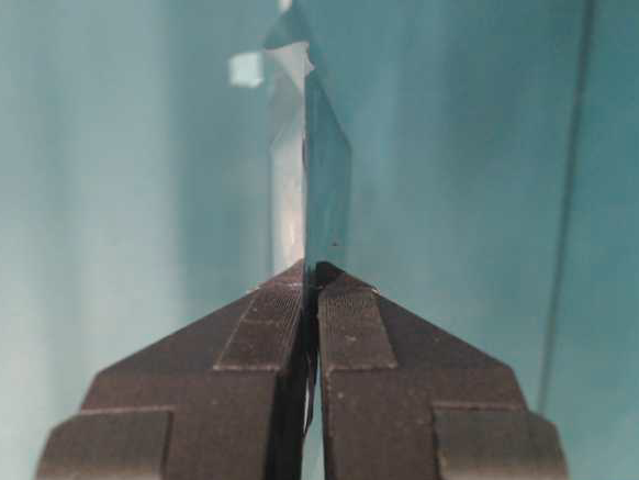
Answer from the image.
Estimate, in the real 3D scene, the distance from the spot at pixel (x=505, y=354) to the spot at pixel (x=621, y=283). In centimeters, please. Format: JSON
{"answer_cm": 6.9}
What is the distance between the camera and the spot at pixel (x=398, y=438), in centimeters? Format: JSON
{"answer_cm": 7.8}
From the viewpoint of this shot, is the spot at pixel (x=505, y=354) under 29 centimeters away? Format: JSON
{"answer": false}
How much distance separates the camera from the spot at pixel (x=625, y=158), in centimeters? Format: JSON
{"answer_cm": 34.2}
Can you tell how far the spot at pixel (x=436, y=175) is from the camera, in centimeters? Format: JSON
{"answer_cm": 33.6}
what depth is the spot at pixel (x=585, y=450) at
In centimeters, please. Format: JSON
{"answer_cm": 40.1}
